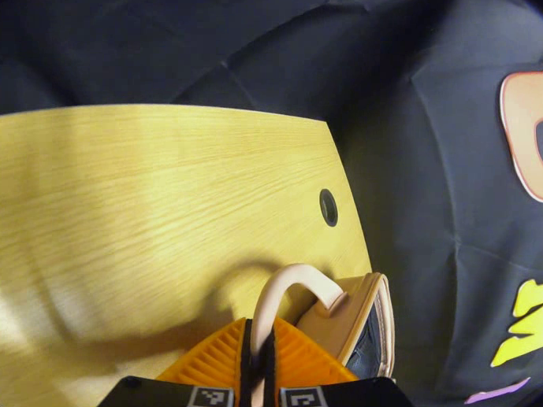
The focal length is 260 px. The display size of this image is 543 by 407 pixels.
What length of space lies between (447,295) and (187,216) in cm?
50.5

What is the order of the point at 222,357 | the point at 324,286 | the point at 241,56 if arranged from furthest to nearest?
1. the point at 241,56
2. the point at 324,286
3. the point at 222,357

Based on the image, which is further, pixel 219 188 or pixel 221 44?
pixel 221 44

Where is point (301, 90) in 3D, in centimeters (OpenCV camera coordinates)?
(5.7, -23.9, 42.1)

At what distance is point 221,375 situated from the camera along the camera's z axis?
76 millimetres

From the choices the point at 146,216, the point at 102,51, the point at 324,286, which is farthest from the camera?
the point at 102,51

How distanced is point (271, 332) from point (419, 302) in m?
0.455

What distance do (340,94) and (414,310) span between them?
19.98 inches

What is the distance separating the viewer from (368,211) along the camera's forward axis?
429 mm

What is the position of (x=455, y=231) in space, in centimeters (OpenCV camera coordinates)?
(32.6, 5.1, 35.2)

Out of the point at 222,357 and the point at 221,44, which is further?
the point at 221,44

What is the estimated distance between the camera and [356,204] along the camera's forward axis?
437 mm

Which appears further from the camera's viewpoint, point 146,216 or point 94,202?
point 146,216

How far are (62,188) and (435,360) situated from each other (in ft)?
2.472

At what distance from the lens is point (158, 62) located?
352 mm

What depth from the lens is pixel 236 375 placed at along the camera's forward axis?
7.7 centimetres

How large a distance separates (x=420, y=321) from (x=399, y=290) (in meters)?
0.114

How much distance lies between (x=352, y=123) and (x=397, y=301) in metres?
0.407

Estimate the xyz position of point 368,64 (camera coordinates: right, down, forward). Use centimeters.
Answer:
(16.7, -27.2, 34.5)

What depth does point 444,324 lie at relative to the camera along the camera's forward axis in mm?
386

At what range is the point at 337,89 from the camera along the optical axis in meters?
0.390

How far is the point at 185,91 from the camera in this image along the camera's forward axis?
18.76 inches

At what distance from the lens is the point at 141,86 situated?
0.392m
